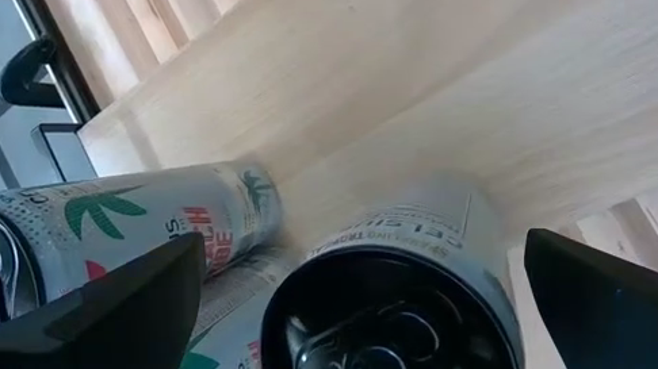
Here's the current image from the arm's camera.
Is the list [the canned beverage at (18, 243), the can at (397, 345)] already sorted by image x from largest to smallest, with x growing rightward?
no
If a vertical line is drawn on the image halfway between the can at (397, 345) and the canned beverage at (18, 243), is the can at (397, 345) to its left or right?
right
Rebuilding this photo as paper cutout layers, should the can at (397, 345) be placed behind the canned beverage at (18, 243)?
no
